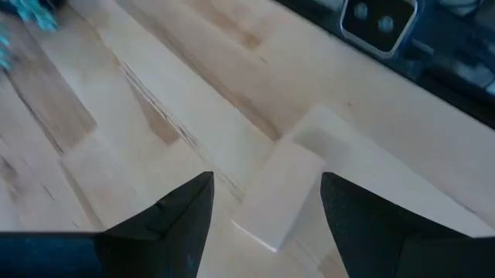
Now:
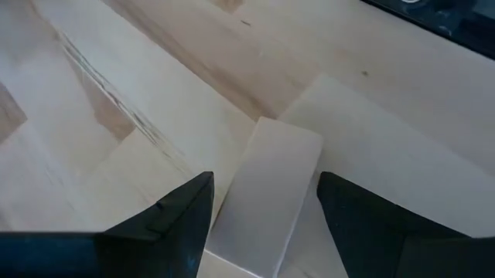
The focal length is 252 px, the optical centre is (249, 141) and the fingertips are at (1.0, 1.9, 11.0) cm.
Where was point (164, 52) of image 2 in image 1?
[201, 80]
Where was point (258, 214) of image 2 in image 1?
[270, 203]
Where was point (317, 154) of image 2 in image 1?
[318, 172]
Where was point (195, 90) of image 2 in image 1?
[224, 111]
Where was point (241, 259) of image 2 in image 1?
[258, 231]
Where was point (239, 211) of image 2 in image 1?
[256, 202]
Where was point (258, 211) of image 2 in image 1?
[270, 201]
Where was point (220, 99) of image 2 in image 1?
[244, 119]
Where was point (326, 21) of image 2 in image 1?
[323, 62]
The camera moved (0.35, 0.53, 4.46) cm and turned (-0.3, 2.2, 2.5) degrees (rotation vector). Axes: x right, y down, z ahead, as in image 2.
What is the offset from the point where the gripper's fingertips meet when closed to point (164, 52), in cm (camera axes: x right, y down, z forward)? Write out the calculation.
In image 1: (201, 80)
Lens distortion: small
Corrected for the turn = (201, 80) rotated by (0.3, -2.2, -2.5) degrees = (188, 80)
Disparity in y = 80 - 52 = 28 px
Pixels from centre = 80 - 141 = -61 px
Depth = (focal length × move down - pixels from centre × move ahead) / disparity = (252 × 0.53 - (-61) × 4.46) / 28 = (133.56 - (-272.06)) / 28 = 405.62 / 28 = 14.5 cm
Right of the camera = (x - centre x) × depth / focal length = (164 - 249) × 14.5 / 252 = -4.9 cm
Down from the camera = (y - centre y) × depth / focal length = (52 - 141) × 14.5 / 252 = -5.1 cm
From the fingertips = (right, down, depth) - fingertips = (-4.9, -5.1, 14.5) - (1.0, 1.9, 11.0) = (-5.9, -7.0, 3.5) cm
Is that point where the fingertips would close? no
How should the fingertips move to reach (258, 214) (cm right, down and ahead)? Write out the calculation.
In image 1: (270, 203)
Lens distortion: small
Corrected for the turn = (270, 203) rotated by (0.3, -2.2, -2.5) degrees = (263, 201)
Disparity in y = 201 - 214 = -13 px
Pixels from centre = 201 - 141 = 60 px
Depth = (focal length × move down - pixels from centre × move ahead) / disparity = (252 × 0.53 - 60 × 4.46) / (-13) = (133.56 - 267.6) / (-13) = -134.04 / (-13) = 10.3 cm
Right of the camera = (x - centre x) × depth / focal length = (258 - 249) × 10.3 / 252 = 0.4 cm
Down from the camera = (y - centre y) × depth / focal length = (214 - 141) × 10.3 / 252 = 3.0 cm
From the fingertips = (right, down, depth) - fingertips = (0.4, 3.0, 10.3) - (1.0, 1.9, 11.0) = (-0.6, 1.1, -0.7) cm
Is that point where the fingertips would close? yes
